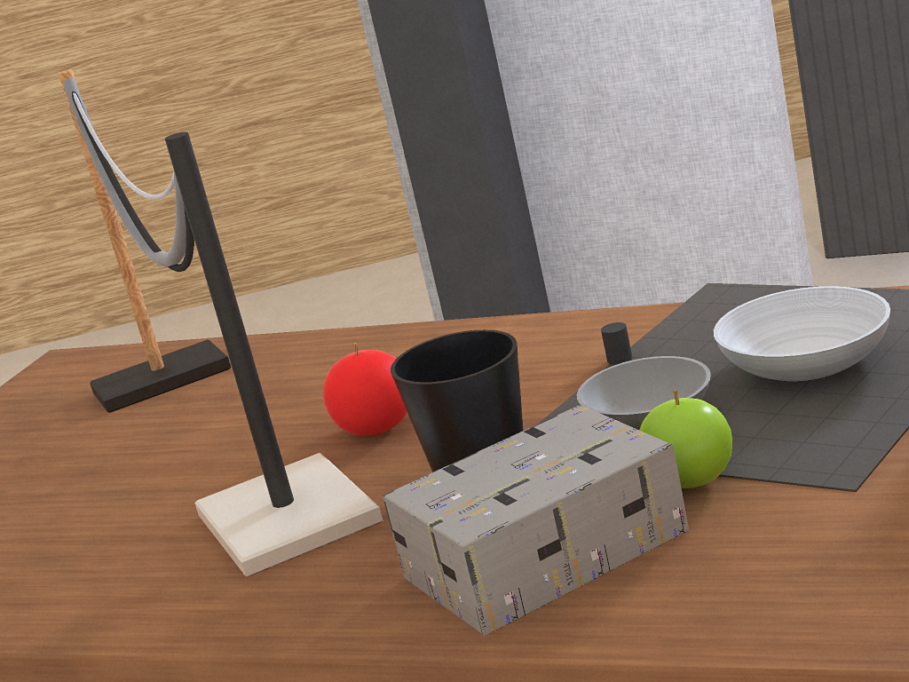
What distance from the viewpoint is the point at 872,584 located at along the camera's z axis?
0.897m

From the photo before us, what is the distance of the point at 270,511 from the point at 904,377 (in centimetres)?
46.5

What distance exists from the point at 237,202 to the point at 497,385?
3637mm

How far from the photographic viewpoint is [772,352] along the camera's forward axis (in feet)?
3.978

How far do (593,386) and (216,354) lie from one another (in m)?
0.432

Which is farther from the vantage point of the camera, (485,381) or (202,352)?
(202,352)

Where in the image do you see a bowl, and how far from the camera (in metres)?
(803,332), 1.225 metres

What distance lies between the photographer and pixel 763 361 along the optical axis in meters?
1.133

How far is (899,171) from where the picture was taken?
12.368ft

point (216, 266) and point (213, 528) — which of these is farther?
point (213, 528)

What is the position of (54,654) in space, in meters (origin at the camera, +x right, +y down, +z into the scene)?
(-0.262, 0.206, 1.033)

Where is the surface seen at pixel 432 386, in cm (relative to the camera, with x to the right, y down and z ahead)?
(-1.5, 3.1, 106.0)

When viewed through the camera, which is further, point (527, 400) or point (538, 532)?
point (527, 400)

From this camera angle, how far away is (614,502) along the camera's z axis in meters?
0.964

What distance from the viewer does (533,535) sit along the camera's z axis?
938mm

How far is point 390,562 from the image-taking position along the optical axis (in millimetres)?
1048

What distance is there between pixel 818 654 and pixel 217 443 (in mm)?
609

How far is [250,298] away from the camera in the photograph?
4.666 m
